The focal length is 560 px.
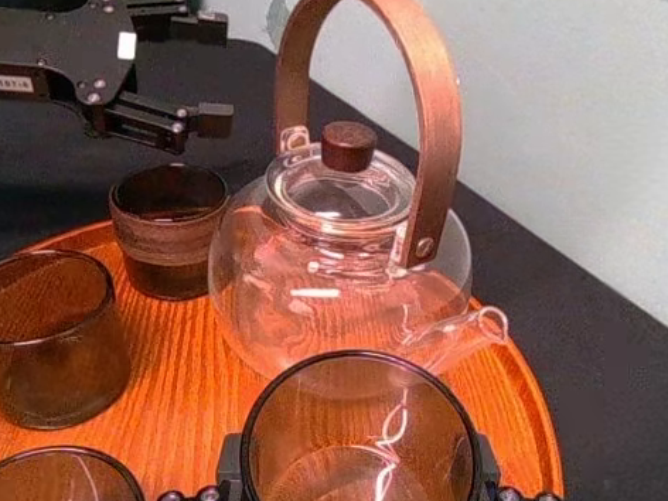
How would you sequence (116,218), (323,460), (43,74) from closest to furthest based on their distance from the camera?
(323,460)
(43,74)
(116,218)

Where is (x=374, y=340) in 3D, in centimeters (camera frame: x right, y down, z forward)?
(1.9, 4.2, 25.7)

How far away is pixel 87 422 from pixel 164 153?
298mm

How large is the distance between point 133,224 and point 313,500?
0.617ft

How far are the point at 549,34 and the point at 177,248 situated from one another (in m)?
0.293

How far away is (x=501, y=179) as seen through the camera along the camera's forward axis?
1.542 feet

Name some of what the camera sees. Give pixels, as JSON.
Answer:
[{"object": "glass", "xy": [358, 490]}]

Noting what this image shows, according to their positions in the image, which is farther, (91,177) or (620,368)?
(91,177)

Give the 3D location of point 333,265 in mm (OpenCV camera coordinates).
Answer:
(0, 7, 258)

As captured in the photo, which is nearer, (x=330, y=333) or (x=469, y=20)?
(x=330, y=333)

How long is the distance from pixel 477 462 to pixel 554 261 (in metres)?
0.290

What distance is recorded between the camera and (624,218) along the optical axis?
378 millimetres

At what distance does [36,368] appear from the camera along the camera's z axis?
23.7cm

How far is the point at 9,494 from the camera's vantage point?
0.607 ft

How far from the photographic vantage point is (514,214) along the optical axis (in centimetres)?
46.6

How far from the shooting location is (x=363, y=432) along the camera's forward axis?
0.199 meters

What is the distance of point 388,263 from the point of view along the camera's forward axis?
254 mm

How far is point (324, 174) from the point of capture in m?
0.278
